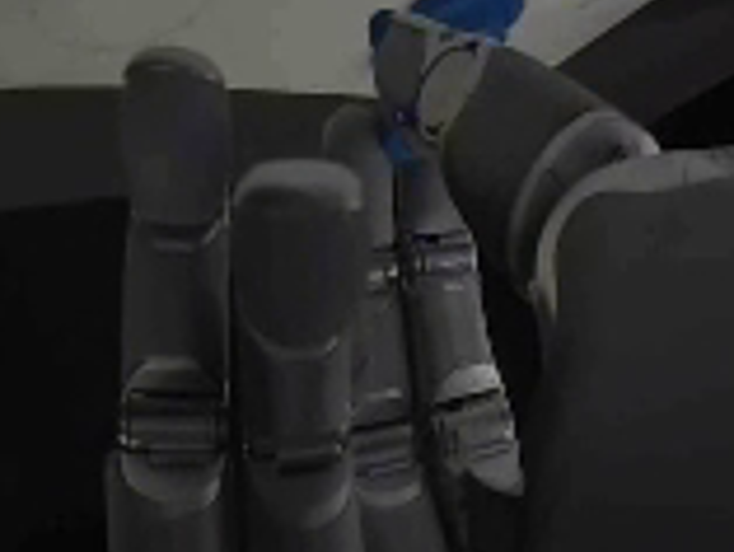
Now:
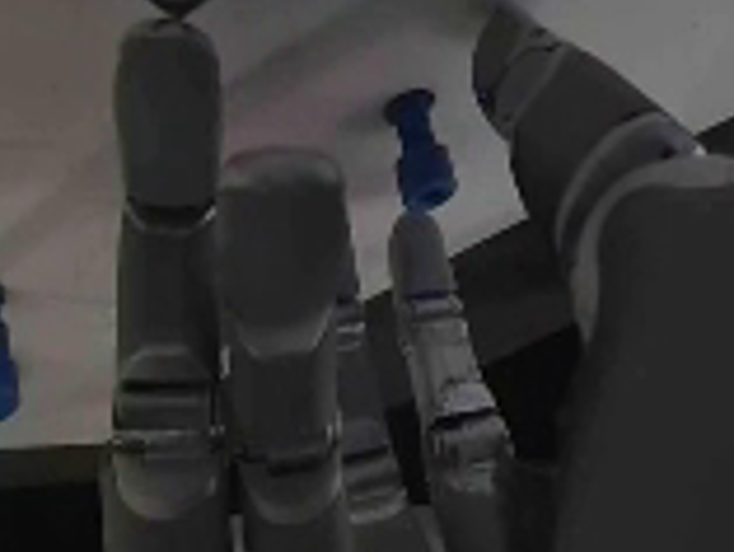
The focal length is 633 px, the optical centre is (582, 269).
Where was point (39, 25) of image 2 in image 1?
out of view
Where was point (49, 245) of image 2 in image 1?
out of view
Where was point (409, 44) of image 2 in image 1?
out of view
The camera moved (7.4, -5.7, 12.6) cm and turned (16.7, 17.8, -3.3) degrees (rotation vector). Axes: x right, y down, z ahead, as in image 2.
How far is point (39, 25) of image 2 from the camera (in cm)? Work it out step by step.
Same point in image 1: out of view, so can't triangulate
Depth by eye ≈ 7.6 cm
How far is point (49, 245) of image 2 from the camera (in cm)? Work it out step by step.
Same point in image 1: out of view, so can't triangulate
Depth by eye ≈ 11.9 cm
